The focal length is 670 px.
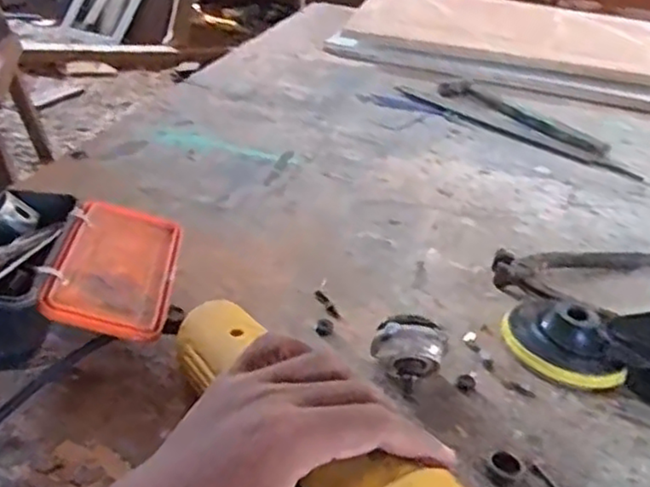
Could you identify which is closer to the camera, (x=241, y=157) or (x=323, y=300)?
(x=323, y=300)

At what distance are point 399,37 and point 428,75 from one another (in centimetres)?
18.5

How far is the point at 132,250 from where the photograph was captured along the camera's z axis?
48.7 cm

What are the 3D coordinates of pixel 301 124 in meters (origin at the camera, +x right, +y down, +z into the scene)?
(-0.034, -0.158, 0.882)

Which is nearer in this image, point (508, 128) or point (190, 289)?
point (190, 289)

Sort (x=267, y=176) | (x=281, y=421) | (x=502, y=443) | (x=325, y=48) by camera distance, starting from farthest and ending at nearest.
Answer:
(x=325, y=48) → (x=267, y=176) → (x=502, y=443) → (x=281, y=421)

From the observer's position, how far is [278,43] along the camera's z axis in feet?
3.983

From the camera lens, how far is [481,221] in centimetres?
71.5

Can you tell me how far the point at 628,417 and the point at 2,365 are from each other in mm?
423

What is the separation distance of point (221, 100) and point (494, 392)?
1.951ft

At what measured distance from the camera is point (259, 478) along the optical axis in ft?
0.969

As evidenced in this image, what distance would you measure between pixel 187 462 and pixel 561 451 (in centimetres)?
25.2

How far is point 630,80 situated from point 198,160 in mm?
841

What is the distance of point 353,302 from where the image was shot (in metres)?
0.549

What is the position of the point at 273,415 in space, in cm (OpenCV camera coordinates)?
(-2.5, 8.0, 31.1)

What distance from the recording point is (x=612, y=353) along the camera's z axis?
1.679 ft

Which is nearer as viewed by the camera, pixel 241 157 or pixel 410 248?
pixel 410 248

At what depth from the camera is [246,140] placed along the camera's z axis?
0.813 metres

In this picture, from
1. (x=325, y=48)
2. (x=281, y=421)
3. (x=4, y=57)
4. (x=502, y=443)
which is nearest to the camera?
(x=281, y=421)

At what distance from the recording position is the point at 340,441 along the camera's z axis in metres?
0.309

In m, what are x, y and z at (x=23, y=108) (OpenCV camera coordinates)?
(-1.176, -0.527, 2.476)

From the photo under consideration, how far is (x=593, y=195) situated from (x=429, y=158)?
7.47 inches

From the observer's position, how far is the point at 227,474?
299 millimetres
